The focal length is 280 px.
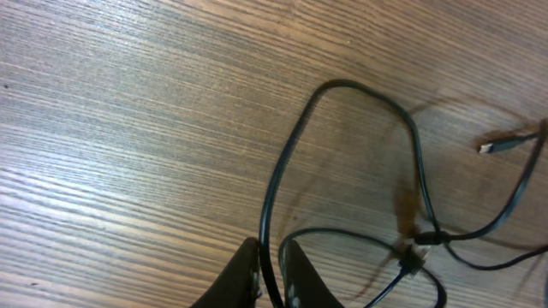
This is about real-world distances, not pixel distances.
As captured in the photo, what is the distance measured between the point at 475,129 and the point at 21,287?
0.342 meters

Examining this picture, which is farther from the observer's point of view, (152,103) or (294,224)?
(294,224)

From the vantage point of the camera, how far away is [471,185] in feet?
0.659

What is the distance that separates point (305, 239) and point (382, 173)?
73mm

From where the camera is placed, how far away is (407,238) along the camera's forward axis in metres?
0.213

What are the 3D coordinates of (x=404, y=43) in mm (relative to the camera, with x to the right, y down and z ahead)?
(77, -66, 163)

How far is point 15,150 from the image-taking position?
0.548 ft

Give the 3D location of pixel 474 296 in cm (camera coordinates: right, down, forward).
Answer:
(17.7, 12.5, 24.2)

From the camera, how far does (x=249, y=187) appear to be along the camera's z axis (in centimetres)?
18.8

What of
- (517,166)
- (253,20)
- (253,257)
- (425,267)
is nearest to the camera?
(253,257)

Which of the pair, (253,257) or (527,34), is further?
(527,34)

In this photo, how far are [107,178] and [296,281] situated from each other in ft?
0.525

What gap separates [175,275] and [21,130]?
137 millimetres

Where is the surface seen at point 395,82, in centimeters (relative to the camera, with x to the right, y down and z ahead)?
(7.4, -4.5, 17.0)

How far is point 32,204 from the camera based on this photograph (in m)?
0.180

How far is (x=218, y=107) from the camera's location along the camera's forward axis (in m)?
0.168

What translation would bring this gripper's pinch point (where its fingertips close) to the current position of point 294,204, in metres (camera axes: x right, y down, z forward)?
(0.015, 0.001, 0.100)

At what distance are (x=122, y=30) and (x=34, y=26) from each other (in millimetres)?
44

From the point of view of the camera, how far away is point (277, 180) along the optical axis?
188mm

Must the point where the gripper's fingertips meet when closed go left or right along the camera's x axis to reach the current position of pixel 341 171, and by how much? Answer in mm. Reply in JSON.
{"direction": "right", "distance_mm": 46}

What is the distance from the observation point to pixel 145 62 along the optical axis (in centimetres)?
15.6

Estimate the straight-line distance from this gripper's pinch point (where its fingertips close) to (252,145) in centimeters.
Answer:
9.2

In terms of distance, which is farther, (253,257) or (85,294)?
(85,294)

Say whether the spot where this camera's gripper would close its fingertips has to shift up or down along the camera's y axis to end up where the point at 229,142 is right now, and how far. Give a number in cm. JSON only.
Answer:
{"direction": "up", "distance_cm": 4.2}

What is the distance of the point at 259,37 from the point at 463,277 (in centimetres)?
25.2

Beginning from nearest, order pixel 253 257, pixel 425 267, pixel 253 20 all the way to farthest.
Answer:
pixel 253 257 < pixel 253 20 < pixel 425 267

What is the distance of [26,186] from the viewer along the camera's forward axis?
175mm
